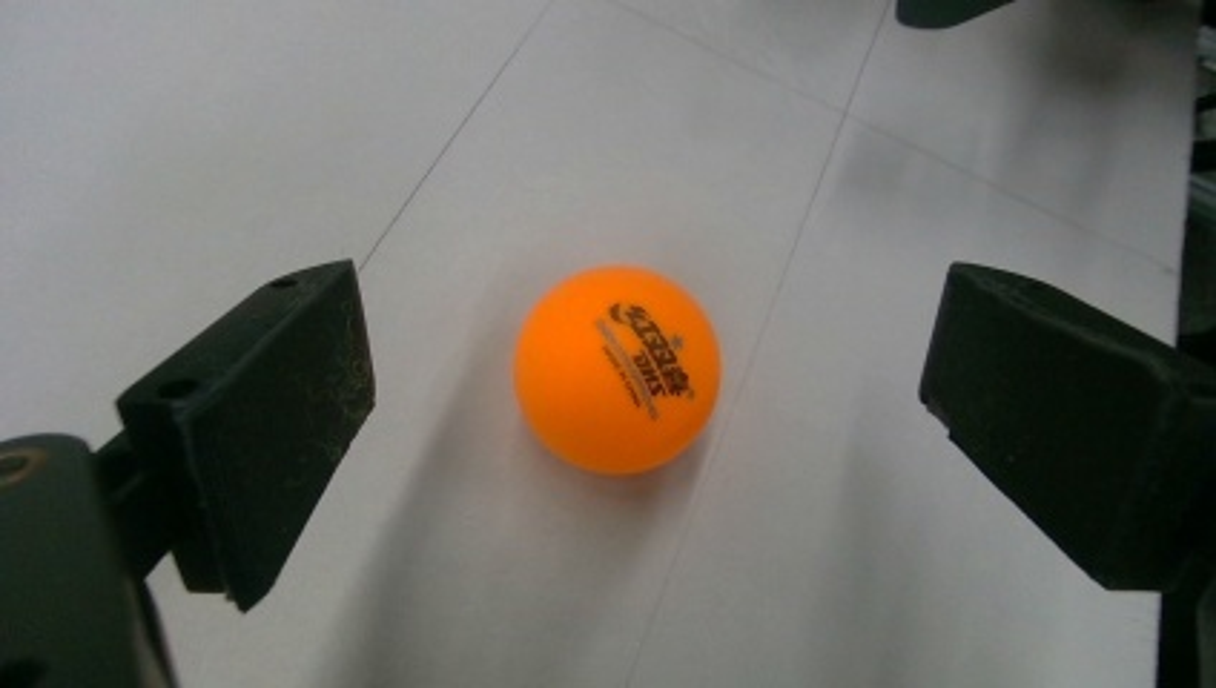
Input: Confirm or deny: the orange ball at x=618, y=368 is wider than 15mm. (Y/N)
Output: Y
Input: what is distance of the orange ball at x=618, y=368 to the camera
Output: Relative to the camera, the orange ball at x=618, y=368 sits at a depth of 103mm.
